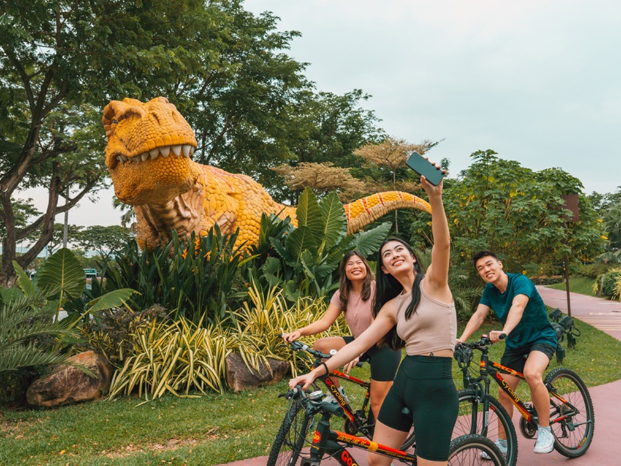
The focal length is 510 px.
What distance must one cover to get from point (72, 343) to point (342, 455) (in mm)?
4192

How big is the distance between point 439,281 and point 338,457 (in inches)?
35.1

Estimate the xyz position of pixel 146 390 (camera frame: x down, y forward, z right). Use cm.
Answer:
(160, 512, -166)

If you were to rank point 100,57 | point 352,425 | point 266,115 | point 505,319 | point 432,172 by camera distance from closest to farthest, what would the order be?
point 432,172 → point 352,425 → point 505,319 → point 100,57 → point 266,115

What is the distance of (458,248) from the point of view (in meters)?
10.1

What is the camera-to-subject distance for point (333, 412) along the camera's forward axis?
208 centimetres

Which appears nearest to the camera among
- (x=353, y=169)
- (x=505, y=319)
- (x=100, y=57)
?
(x=505, y=319)

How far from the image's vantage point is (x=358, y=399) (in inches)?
203

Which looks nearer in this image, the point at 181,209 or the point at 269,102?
the point at 181,209

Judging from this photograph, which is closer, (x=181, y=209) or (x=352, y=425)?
(x=352, y=425)

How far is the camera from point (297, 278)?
7255 mm

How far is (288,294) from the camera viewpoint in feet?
22.3

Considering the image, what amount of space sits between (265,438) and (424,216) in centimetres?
991

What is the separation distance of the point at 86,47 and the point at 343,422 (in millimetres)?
8821

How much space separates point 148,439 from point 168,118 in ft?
9.36

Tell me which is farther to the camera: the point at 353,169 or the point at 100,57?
the point at 353,169

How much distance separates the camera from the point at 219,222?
23.0ft

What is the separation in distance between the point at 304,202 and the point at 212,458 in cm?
442

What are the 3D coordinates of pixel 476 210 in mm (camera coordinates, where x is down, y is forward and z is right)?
(-449, 10013, 3229)

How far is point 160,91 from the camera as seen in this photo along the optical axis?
11629 mm

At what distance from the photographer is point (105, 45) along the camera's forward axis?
31.1 feet

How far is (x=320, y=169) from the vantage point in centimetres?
1984

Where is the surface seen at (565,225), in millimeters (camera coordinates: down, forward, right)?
(-155, 10436, 5163)
